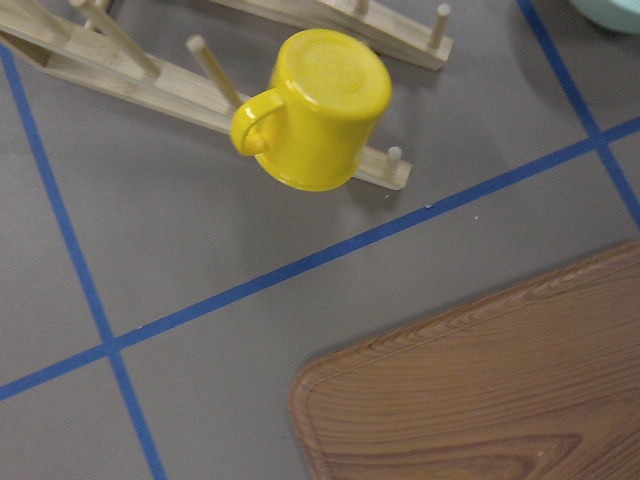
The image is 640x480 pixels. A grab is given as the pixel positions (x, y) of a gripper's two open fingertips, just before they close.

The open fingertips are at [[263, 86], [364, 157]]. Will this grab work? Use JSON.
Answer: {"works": true}

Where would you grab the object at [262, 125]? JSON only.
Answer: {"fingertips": [[260, 71], [378, 155]]}

